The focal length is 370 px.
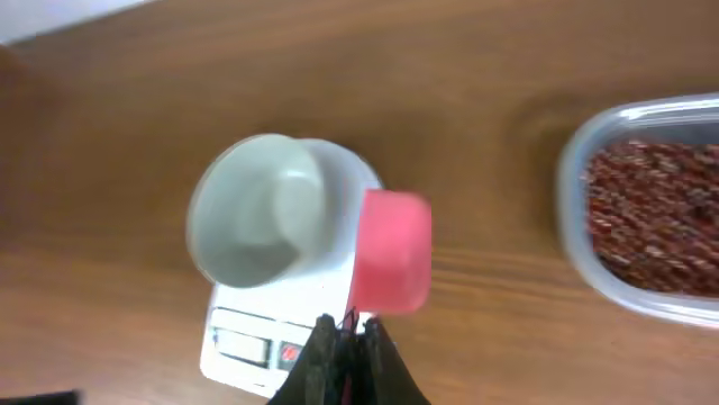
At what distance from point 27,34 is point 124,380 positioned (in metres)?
0.756

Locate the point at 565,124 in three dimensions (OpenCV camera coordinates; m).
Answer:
(0.167, -0.062, 0.290)

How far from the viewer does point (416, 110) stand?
346 mm

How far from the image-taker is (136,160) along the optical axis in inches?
19.03

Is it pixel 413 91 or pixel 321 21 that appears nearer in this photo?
pixel 413 91

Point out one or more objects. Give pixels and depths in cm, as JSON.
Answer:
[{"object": "pink spoon", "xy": [387, 253], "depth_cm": 11.1}]

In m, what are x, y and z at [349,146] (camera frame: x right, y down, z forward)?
(-0.006, -0.055, 0.362)

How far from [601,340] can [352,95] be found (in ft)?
0.980

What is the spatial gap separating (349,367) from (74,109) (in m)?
0.710

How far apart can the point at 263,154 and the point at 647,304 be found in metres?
0.270

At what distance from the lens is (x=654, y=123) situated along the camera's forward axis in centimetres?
20.8

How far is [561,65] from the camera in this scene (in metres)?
0.307

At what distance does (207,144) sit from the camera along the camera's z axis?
0.441 metres

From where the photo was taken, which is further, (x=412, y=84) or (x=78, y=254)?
(x=78, y=254)

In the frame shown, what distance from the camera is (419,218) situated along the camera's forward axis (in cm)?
11.6

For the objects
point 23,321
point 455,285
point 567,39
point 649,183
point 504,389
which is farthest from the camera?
point 23,321

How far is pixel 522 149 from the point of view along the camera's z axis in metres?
0.297

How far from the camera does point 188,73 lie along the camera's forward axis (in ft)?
1.645
